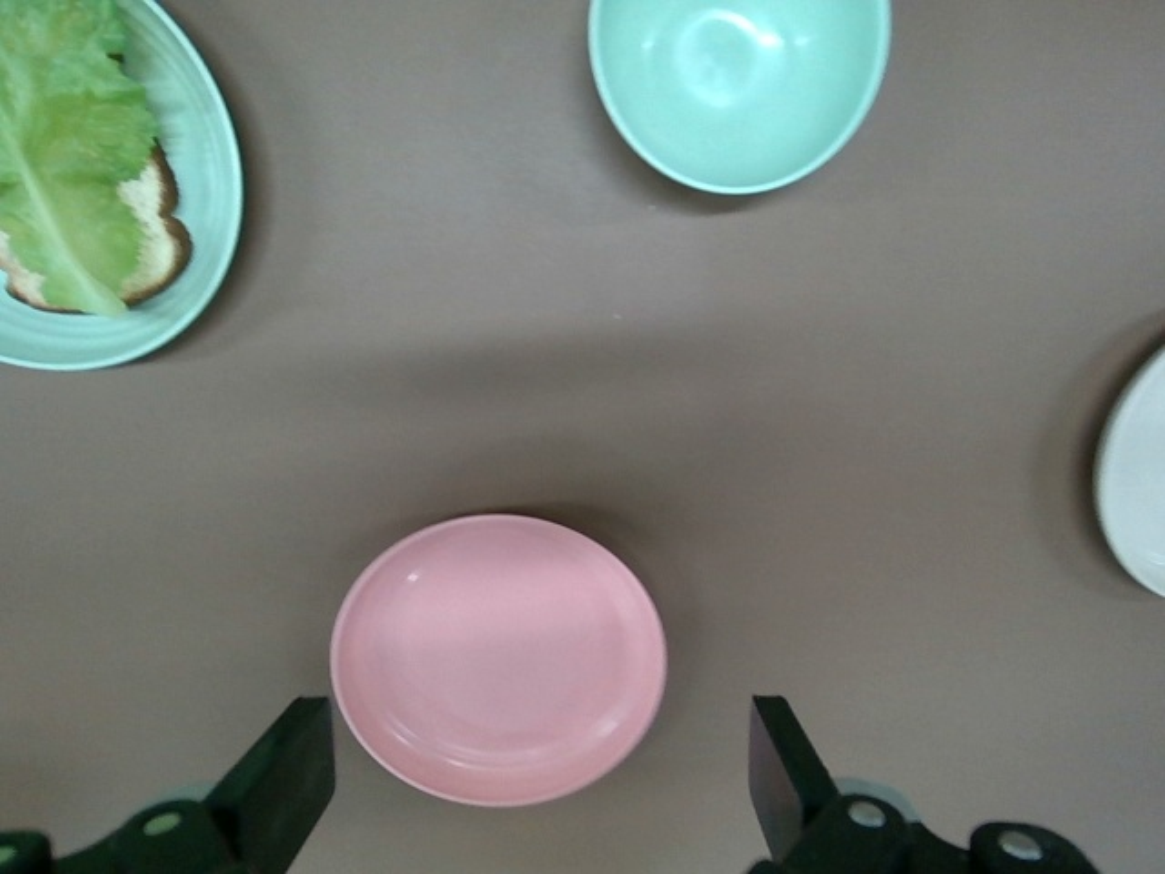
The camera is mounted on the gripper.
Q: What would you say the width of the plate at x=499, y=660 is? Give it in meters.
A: 0.199 meters
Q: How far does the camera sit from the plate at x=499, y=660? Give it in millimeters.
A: 448 millimeters
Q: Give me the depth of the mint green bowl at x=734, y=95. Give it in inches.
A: 14.1 inches
